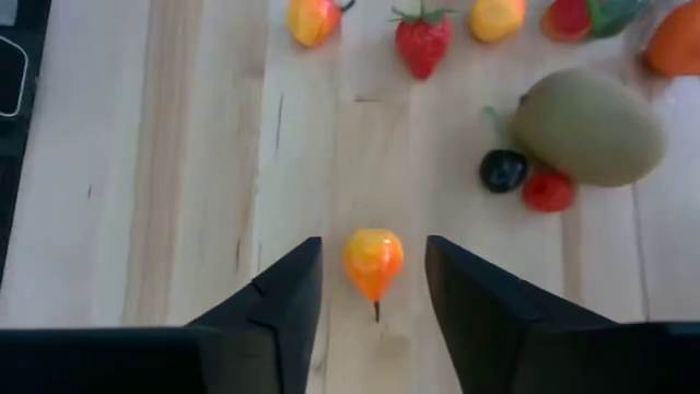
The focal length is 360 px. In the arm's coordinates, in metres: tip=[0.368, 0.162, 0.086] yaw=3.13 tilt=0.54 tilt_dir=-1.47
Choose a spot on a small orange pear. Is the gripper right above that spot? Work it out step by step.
Small orange pear: at (373, 263)
Where the gripper would land: (376, 258)
Gap right in the picture ≈ -0.001 m
Gap up in the picture ≈ -0.002 m
Picture right, in the arm's axes = (cos(yaw), sin(yaw)) = (cos(3.13), sin(3.13)) = (-1.000, 0.012)
Picture up, in the arm's axes = (-sin(yaw), cos(yaw)) = (-0.012, -1.000)
Move = gap right * picture right + gap up * picture up = -0.001 * (-1.000, 0.012) + (-0.002) * (-0.012, -1.000) = (0.001, 0.002) m
New position = tip + move = (0.368, 0.162) + (0.001, 0.002) = (0.369, 0.164) m
Length of the move = sqrt(0.001^2 + 0.002^2) = 0.002 m
Lined up (within 0.02 m)? 0.002 < 0.02, so yes
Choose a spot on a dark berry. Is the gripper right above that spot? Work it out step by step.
Dark berry: at (503, 170)
Where the gripper would land: (376, 258)
Gap right in the picture ≈ 0.068 m
Gap up in the picture ≈ 0.047 m
Picture right, in the arm's axes = (cos(yaw), sin(yaw)) = (cos(3.13), sin(3.13)) = (-1.000, 0.012)
Picture up, in the arm's axes = (-sin(yaw), cos(yaw)) = (-0.012, -1.000)
Move = gap right * picture right + gap up * picture up = 0.068 * (-1.000, 0.012) + 0.047 * (-0.012, -1.000) = (-0.069, -0.046) m
New position = tip + move = (0.368, 0.162) + (-0.069, -0.046) = (0.299, 0.116) m
Length of the move = sqrt((-0.069)^2 + (-0.046)^2) = 0.083 m
Lined up (within 0.02 m)? 0.083 >= 0.02, so no
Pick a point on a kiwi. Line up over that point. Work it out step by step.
Kiwi: at (592, 125)
Where the gripper would land: (376, 258)
Gap right in the picture ≈ 0.104 m
Gap up in the picture ≈ 0.063 m
Picture right, in the arm's axes = (cos(yaw), sin(yaw)) = (cos(3.13), sin(3.13)) = (-1.000, 0.012)
Picture up, in the arm's axes = (-sin(yaw), cos(yaw)) = (-0.012, -1.000)
Move = gap right * picture right + gap up * picture up = 0.104 * (-1.000, 0.012) + 0.063 * (-0.012, -1.000) = (-0.105, -0.062) m
New position = tip + move = (0.368, 0.162) + (-0.105, -0.062) = (0.263, 0.100) m
Length of the move = sqrt((-0.105)^2 + (-0.062)^2) = 0.122 m
Already lined up (within 0.02 m)? 0.122 >= 0.02, so no
